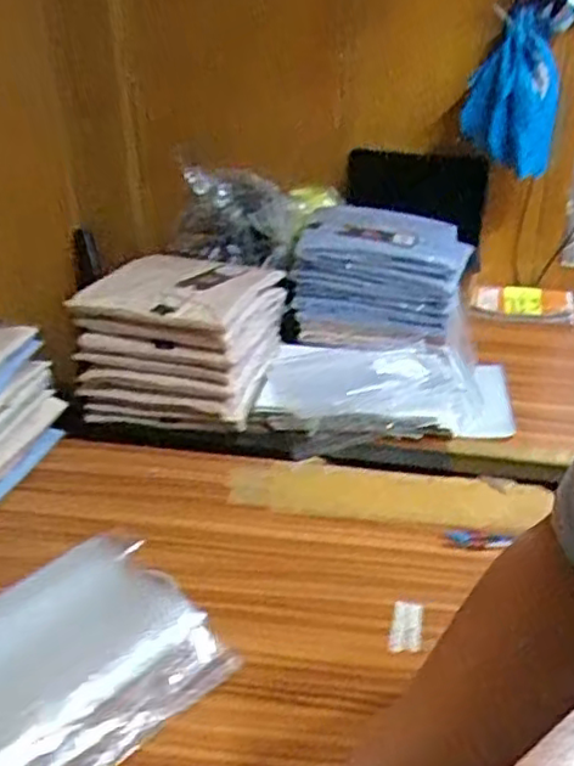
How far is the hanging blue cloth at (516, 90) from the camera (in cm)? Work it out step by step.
Opposite edges: (529, 3), (501, 165)
True span ≈ 29.2 cm
Apparent span = sqrt((529 - 501)^2 + (165 - 3)^2) = 164 px
Focal length ≈ 750 px
Depth = focal length * true span / apparent span = 750 * 29.2 / 164 = 133.5 cm
